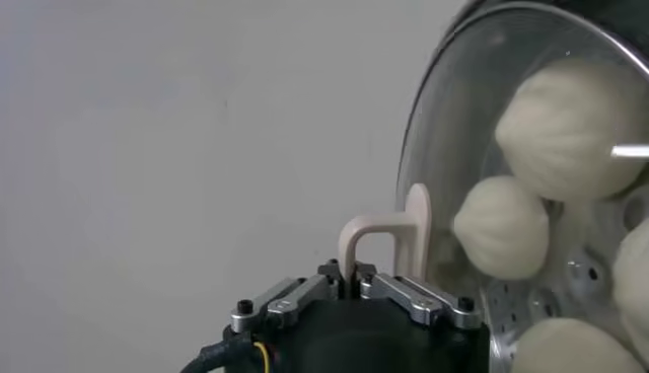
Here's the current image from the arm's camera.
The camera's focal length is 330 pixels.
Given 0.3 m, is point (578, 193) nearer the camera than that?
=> yes
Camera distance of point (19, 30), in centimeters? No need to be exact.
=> 49 cm
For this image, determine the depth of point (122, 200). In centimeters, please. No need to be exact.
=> 51 cm
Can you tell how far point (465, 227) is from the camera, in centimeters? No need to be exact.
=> 25 cm
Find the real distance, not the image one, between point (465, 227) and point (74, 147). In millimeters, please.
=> 559 mm
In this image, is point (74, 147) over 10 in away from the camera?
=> yes
